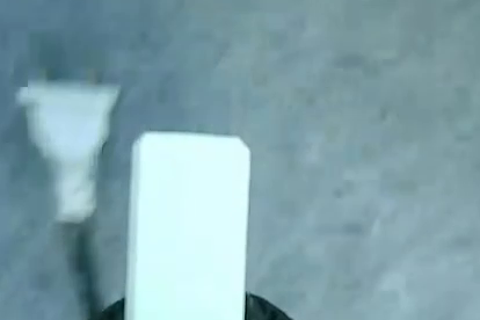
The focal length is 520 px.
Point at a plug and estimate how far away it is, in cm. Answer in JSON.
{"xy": [67, 113], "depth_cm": 14.3}
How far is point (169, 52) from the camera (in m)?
0.150
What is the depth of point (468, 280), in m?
0.165
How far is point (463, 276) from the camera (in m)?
0.165
